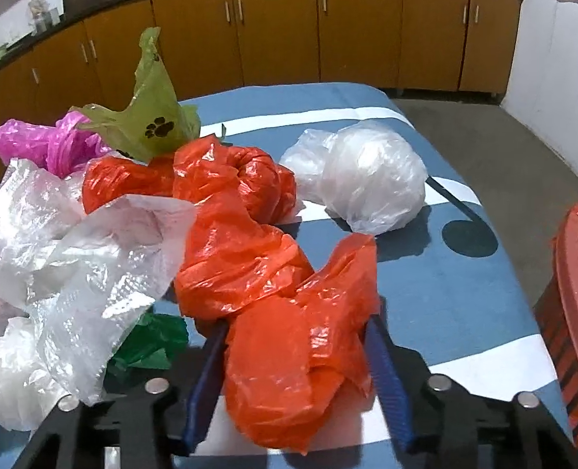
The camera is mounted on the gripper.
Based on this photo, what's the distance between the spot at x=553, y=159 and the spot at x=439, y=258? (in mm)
~1597 mm
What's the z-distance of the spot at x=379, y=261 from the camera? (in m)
~0.162 m
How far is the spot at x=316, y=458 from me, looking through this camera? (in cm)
~9.7 cm
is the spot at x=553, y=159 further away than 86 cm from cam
yep
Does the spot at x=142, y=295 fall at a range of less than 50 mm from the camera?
nope
